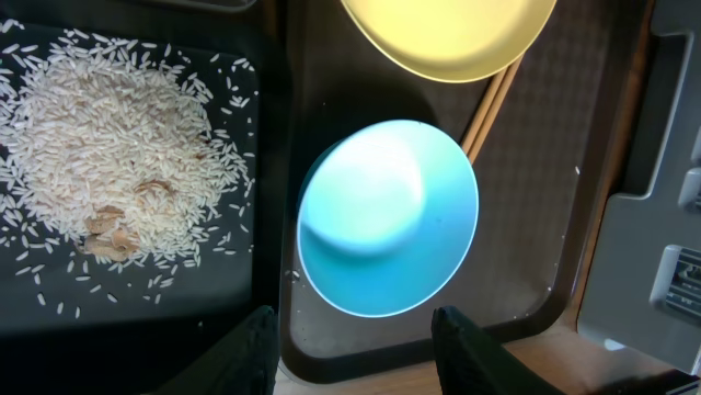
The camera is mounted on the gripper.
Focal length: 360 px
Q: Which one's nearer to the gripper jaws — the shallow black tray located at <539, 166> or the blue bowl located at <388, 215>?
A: The blue bowl
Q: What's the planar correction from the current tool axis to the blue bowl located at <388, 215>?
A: 26 mm right, 51 mm down
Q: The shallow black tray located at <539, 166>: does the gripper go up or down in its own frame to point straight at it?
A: Down
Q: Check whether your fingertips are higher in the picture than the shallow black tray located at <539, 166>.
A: No
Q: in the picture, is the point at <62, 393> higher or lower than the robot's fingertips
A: Lower
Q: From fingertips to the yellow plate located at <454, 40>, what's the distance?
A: 218 mm
